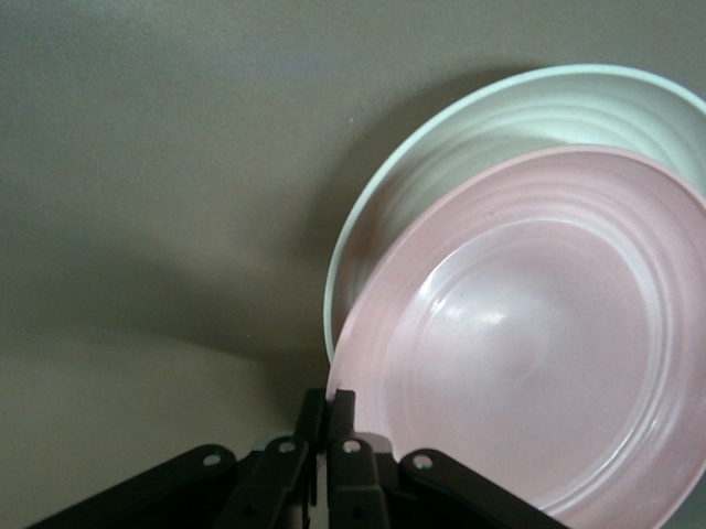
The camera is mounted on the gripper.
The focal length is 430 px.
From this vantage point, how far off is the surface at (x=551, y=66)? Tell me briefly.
Measured from the camera, the surface at (x=551, y=66) is 177 millimeters away.
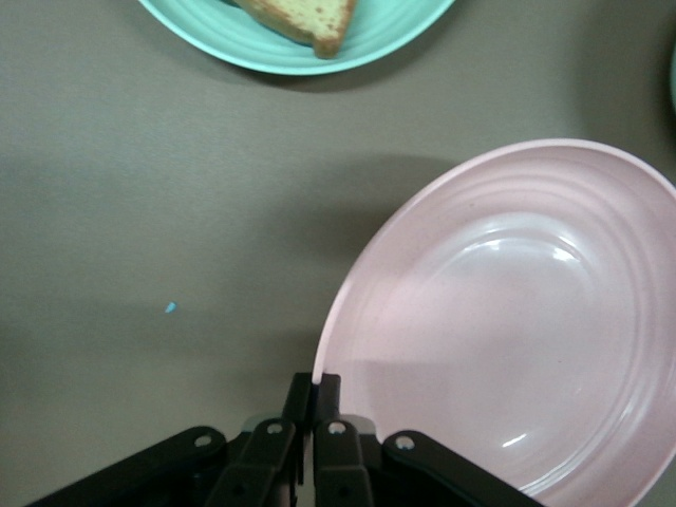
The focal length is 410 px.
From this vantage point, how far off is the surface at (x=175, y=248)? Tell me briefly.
Measured from the camera, the surface at (x=175, y=248) is 236 millimeters away.
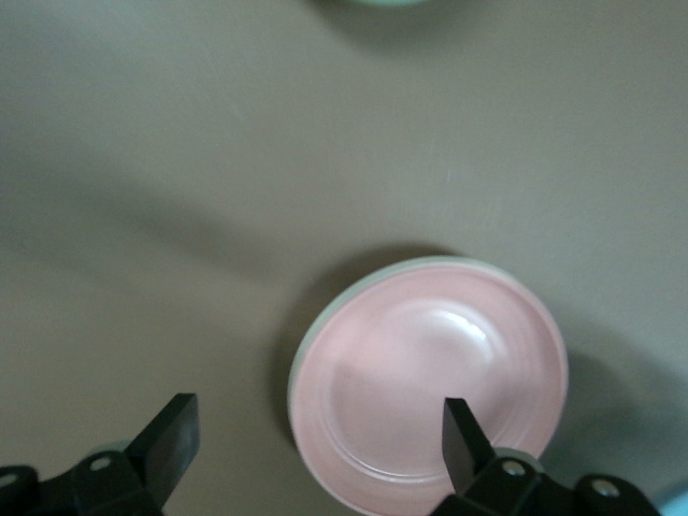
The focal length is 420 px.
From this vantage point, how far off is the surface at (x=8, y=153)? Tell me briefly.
Measured from the camera, the surface at (x=8, y=153) is 237 millimeters away.
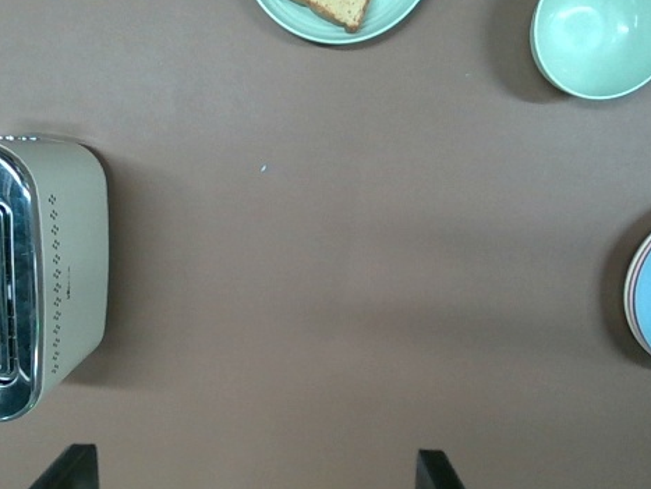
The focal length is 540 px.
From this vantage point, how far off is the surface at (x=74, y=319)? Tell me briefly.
Measured from the camera, the surface at (x=74, y=319) is 515 millimeters away.
